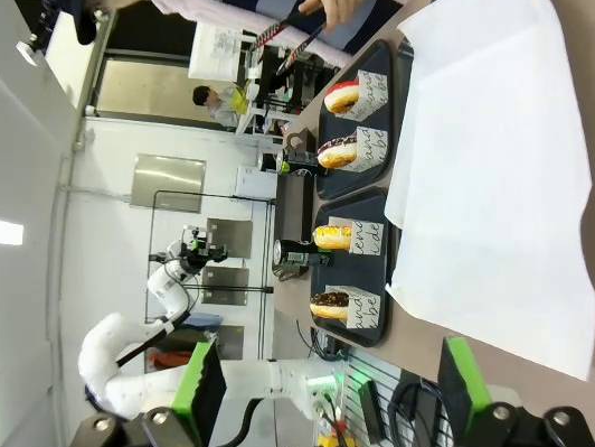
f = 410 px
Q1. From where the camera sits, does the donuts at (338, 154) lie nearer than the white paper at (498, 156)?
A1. No.

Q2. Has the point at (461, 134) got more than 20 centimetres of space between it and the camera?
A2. Yes.

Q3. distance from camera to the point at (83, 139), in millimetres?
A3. 3288 millimetres.

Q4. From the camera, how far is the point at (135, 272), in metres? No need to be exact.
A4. 3.32 metres.

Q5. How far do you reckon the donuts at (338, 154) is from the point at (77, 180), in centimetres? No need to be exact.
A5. 334 centimetres.

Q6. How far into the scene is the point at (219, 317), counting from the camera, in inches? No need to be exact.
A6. 126 inches.

